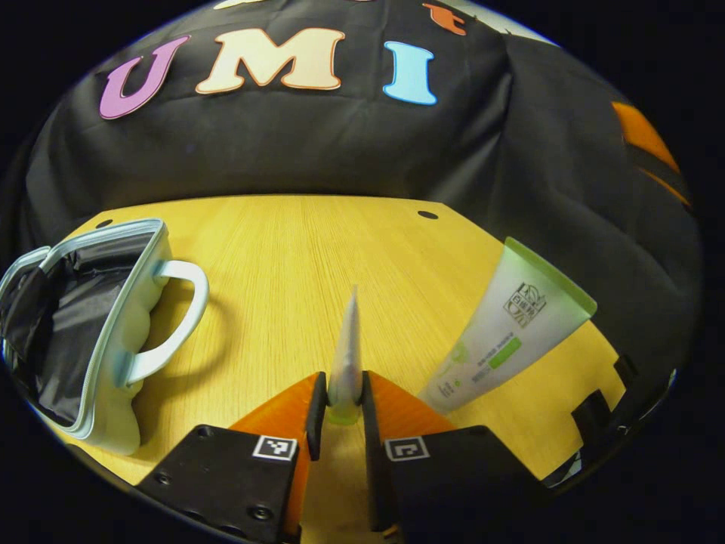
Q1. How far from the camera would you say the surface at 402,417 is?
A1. Around 8.5 cm.

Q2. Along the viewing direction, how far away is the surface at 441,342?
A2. Roughly 22.3 cm from the viewpoint.

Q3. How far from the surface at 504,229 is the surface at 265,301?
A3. Around 71.2 cm, point to point.

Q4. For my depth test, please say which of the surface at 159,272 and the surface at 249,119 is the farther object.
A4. Farther: the surface at 249,119

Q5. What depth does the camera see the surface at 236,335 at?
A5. The depth is 19.0 cm.

